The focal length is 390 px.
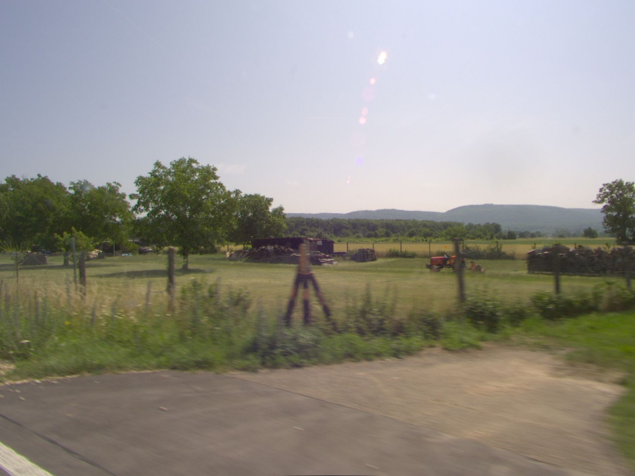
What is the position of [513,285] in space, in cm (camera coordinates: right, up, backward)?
(970, -229, -1898)

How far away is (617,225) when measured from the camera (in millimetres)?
70908

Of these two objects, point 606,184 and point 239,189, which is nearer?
point 239,189

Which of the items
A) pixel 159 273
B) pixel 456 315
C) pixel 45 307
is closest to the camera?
pixel 45 307

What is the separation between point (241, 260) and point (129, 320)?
38827 mm

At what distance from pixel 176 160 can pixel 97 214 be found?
15885mm

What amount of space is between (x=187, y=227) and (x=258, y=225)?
721 inches

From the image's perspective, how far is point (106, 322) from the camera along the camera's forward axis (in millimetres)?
7013

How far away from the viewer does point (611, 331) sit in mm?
8507

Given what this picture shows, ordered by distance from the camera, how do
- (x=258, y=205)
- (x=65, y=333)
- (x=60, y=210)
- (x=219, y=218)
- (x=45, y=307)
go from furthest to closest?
1. (x=258, y=205)
2. (x=60, y=210)
3. (x=219, y=218)
4. (x=45, y=307)
5. (x=65, y=333)

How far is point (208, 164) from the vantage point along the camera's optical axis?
99.6ft

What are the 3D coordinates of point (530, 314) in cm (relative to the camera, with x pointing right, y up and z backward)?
(500, -172, -899)

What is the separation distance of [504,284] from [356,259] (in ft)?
70.0

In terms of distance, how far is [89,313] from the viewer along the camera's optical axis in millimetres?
6936

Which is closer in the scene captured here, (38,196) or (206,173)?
(206,173)

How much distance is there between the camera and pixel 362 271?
27300 millimetres

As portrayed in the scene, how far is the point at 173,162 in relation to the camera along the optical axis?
29.5 m

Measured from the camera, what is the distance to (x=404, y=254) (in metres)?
44.6

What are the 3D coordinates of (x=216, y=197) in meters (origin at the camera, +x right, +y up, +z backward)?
(-7.85, 3.00, -30.58)

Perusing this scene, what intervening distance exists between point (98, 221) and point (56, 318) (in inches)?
1509

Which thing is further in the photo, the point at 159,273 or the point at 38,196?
the point at 38,196

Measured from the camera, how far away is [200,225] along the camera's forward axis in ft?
99.4

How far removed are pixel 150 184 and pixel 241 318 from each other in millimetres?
27397
